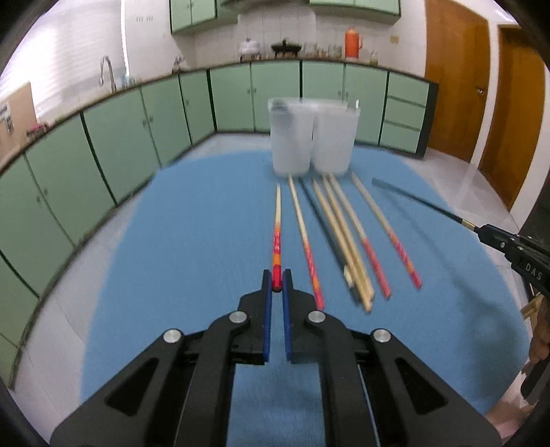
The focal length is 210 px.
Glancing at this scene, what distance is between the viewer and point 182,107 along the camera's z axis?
148.9 cm

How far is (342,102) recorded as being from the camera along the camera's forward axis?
1507 mm

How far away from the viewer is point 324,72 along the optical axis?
4.493 feet

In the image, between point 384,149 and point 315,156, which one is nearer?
point 315,156

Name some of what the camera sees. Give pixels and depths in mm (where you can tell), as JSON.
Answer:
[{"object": "black chopstick", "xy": [412, 197]}, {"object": "blue tablecloth", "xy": [172, 240], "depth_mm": 258}, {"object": "red-patterned wooden chopstick", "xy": [276, 229]}]

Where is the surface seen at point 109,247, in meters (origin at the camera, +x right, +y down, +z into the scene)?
(-0.946, 0.123, 0.918)

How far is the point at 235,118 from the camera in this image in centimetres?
192.1

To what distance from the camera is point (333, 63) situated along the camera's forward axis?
129.5 cm

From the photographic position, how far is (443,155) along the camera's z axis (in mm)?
1778

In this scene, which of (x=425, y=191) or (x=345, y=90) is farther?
(x=345, y=90)

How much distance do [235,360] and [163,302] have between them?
0.551 ft

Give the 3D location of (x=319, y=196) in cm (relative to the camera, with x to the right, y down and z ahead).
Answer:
(6.3, -4.4, 31.1)

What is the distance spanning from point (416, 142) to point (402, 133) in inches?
6.04

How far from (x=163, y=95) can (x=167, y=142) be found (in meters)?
0.400

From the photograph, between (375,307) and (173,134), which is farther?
(173,134)

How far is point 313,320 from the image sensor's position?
2.85 inches

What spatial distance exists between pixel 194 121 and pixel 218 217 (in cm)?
183.0

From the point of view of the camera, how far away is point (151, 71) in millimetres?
1416
